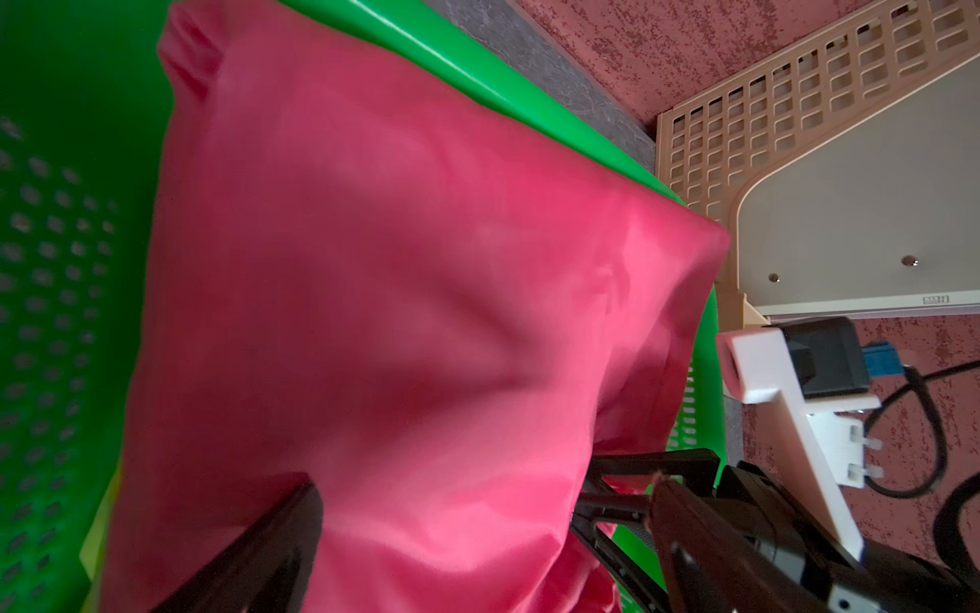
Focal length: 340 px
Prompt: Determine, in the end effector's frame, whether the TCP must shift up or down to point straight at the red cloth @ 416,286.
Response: up

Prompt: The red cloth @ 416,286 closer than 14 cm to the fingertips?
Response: yes

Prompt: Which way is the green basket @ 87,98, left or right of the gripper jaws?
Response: left

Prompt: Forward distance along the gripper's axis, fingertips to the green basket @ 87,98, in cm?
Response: 4.7 cm

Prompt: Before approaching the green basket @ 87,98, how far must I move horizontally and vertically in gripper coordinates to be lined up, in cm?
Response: left: 11.1 cm, up: 9.3 cm

